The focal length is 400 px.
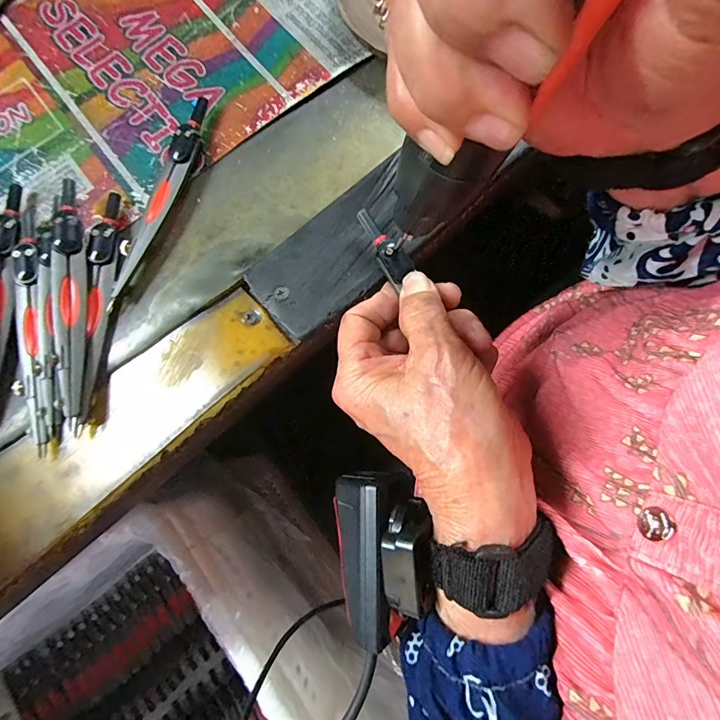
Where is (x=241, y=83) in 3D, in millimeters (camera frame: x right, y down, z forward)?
(-72, -169, 243)

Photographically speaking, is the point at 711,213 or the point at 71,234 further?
the point at 71,234

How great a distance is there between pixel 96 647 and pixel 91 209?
48.4 centimetres

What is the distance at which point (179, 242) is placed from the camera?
0.223 metres

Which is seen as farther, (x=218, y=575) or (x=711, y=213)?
(x=218, y=575)

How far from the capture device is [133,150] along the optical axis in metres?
0.236

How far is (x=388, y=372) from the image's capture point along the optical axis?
0.176 m

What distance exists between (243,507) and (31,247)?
293 mm

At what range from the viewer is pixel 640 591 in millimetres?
140

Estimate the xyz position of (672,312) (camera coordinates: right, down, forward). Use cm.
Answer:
(15.2, -2.3, 19.3)

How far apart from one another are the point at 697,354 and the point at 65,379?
281 millimetres

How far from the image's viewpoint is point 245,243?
22.1 cm

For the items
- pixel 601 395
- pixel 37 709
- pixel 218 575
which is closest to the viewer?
pixel 601 395

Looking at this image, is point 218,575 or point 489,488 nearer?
point 489,488

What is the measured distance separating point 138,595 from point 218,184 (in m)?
0.470

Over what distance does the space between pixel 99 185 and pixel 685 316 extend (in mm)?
317

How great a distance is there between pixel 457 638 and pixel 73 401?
0.663ft

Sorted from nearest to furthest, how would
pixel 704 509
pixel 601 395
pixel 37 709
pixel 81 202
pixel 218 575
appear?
1. pixel 704 509
2. pixel 601 395
3. pixel 81 202
4. pixel 218 575
5. pixel 37 709

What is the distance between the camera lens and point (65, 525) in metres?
0.196

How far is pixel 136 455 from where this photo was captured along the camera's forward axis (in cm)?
19.8

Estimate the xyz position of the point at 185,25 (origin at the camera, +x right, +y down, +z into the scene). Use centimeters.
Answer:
(-11.0, -21.2, 25.2)

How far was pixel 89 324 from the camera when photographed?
0.205m

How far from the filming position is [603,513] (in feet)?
0.539
